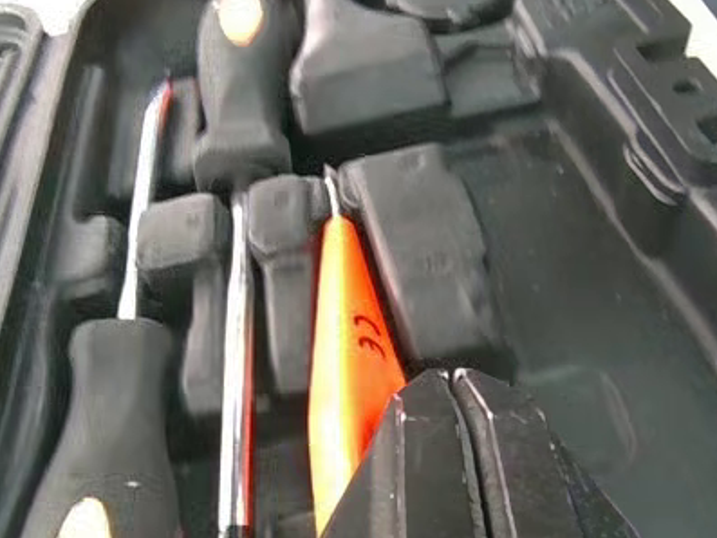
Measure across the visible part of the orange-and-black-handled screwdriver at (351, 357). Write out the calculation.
Physical span ≈ 1.4 cm
Edges: (314, 355), (398, 361)
Apparent span = √((398 - 314)² + (361 - 355)²) = 84 px
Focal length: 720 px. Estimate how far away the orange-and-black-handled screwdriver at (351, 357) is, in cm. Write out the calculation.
Distance = focal length × physical span / apparent span = 720 × 1.4 / 84 = 12.0 cm
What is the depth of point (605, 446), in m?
0.115
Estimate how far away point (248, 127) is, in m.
0.155
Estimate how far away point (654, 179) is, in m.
0.130
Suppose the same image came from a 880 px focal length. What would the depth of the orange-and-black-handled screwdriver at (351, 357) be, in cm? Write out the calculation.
Distance = focal length × physical span / apparent span = 880 × 1.4 / 84 = 14.7 cm
